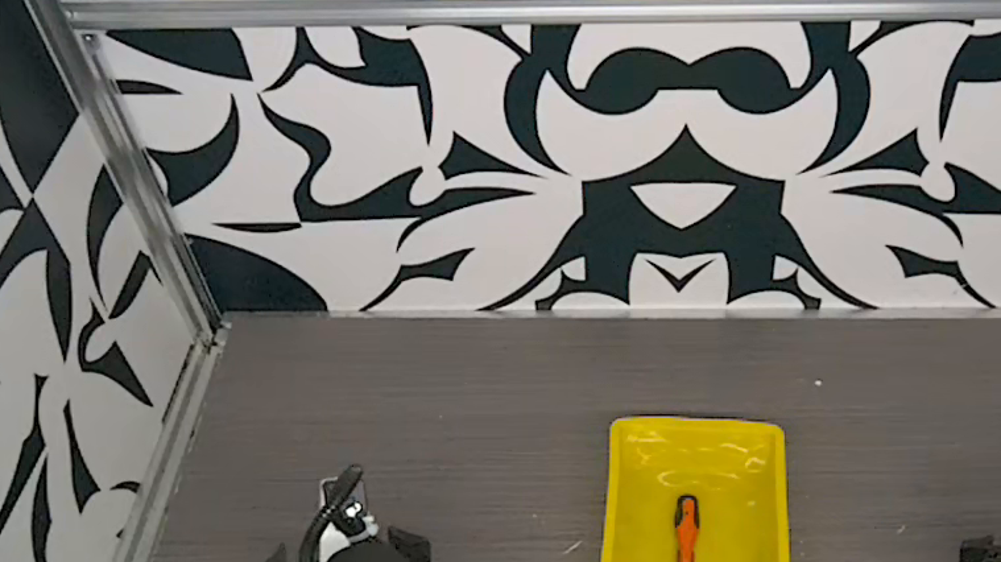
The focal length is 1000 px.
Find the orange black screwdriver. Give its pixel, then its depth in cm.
(687, 512), 102.7 cm
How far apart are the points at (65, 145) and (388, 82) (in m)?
0.327
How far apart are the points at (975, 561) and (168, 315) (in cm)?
97.8
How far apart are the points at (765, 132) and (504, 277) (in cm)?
37.2
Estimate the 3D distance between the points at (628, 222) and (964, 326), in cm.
44.1
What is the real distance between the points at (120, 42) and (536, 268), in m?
0.493
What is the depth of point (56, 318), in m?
0.978
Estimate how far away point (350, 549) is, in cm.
74.2
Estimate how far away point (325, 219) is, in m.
1.181
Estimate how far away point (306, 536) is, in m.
0.660
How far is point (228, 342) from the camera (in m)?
1.226
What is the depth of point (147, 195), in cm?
110.9
